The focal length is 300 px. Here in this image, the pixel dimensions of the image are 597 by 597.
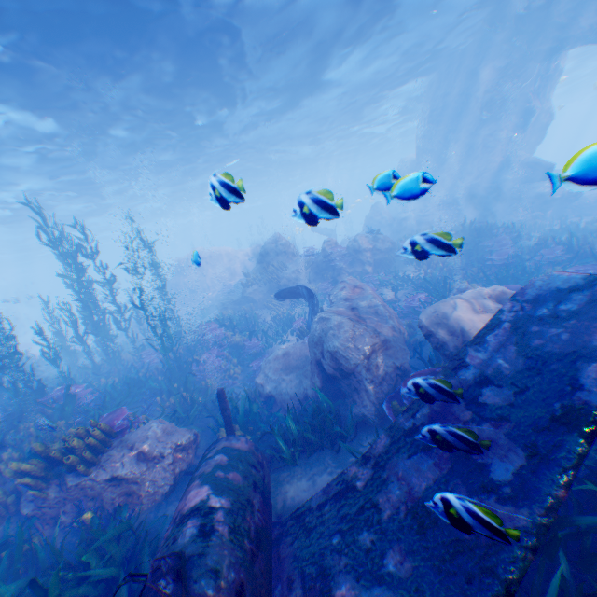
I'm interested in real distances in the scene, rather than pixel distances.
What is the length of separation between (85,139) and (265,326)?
14.9 meters

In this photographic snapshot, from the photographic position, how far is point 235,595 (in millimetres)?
2920

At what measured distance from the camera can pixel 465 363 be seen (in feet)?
15.3

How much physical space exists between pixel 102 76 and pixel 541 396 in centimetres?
1755

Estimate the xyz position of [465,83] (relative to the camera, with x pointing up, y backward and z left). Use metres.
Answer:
(14.83, -20.59, -11.49)

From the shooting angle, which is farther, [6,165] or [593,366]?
[6,165]

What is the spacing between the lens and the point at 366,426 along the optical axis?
672 centimetres

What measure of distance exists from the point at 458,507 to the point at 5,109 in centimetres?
1967

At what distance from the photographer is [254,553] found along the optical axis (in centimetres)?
357

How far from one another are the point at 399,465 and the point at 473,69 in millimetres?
25467

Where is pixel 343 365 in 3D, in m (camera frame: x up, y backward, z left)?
(-1.64, -7.33, -1.11)

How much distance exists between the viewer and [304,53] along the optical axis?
14977 mm

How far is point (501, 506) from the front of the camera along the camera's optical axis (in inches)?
116

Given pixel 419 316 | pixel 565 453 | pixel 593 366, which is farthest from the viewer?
pixel 419 316

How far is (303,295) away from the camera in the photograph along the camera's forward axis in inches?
439

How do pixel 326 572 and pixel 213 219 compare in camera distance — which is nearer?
pixel 326 572

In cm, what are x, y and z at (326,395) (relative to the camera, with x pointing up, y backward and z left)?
(-258, -799, -76)

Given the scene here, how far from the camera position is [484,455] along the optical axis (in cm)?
344

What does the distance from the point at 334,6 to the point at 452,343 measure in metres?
14.5

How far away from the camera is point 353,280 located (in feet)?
37.9

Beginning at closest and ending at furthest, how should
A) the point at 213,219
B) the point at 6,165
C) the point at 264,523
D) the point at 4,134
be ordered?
the point at 264,523 → the point at 4,134 → the point at 6,165 → the point at 213,219

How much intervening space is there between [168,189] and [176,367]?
26509 millimetres

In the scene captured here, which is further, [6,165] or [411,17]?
[6,165]
